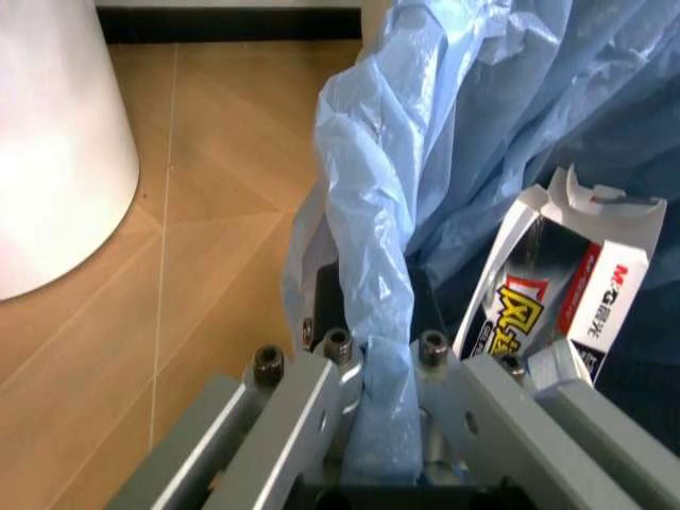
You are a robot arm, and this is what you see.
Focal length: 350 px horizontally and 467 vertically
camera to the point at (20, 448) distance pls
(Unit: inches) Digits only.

15.7

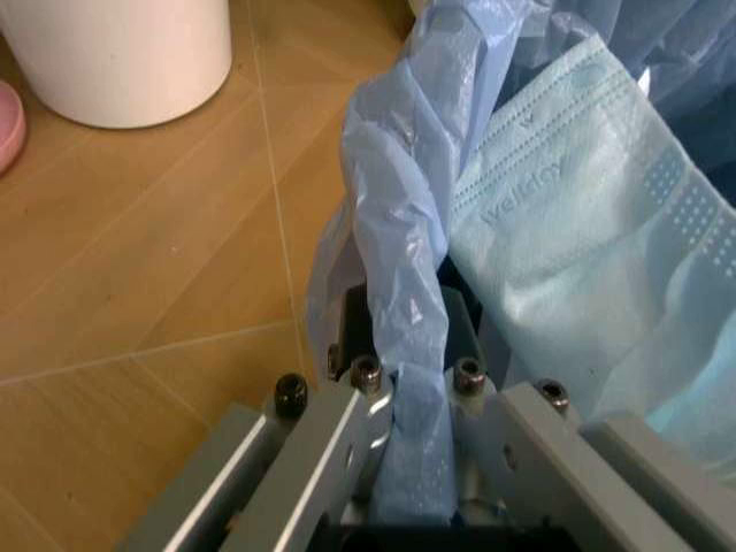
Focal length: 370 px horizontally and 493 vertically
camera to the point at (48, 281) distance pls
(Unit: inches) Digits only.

18.8

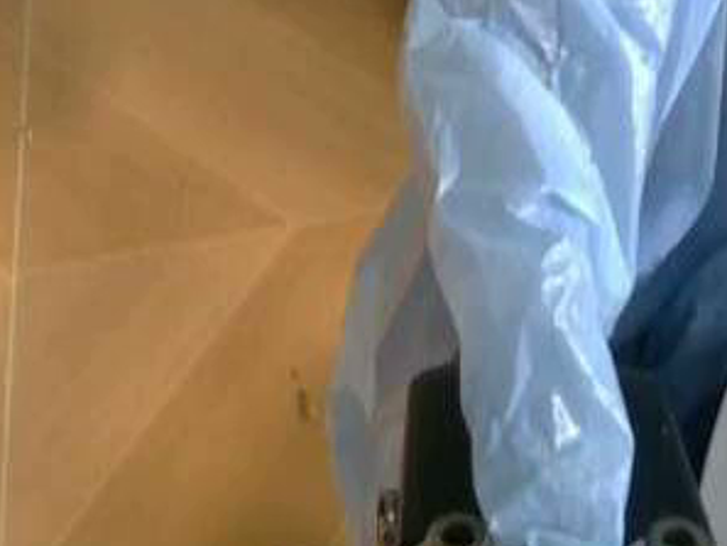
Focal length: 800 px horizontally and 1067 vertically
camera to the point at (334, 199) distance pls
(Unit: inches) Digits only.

25.1

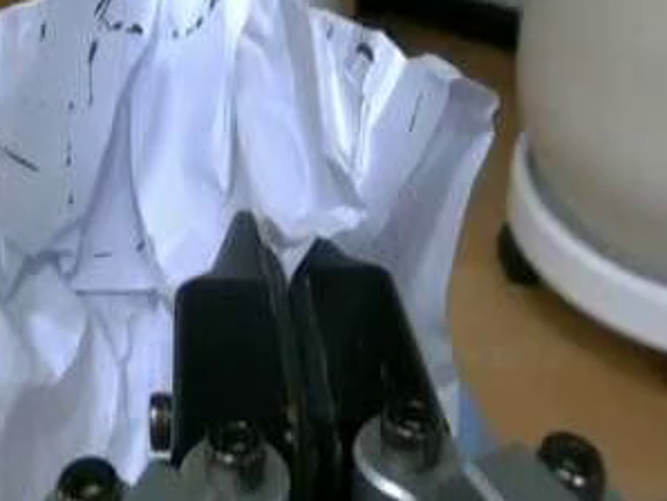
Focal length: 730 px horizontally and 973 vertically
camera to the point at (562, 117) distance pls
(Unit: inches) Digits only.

30.9

